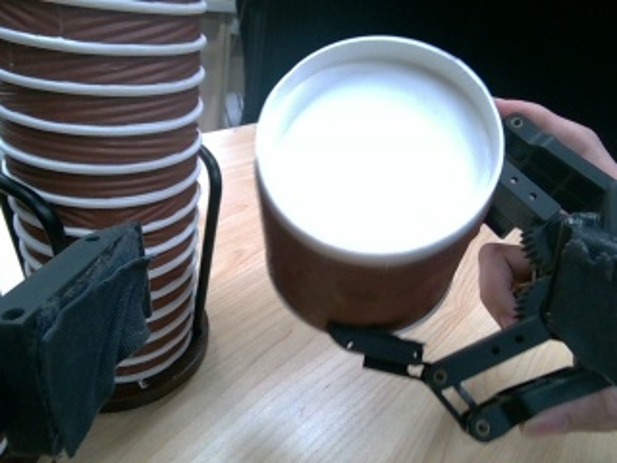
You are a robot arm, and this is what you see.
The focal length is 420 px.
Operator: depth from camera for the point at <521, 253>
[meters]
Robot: Roughly 0.199 m.
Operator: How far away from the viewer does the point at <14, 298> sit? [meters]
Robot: Roughly 0.064 m.
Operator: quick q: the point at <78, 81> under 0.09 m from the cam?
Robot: Nope.
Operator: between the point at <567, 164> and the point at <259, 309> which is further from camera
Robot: The point at <259, 309>.
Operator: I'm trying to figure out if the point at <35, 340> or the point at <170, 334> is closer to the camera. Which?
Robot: The point at <35, 340>.
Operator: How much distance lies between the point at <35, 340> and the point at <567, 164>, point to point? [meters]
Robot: Roughly 0.187 m.
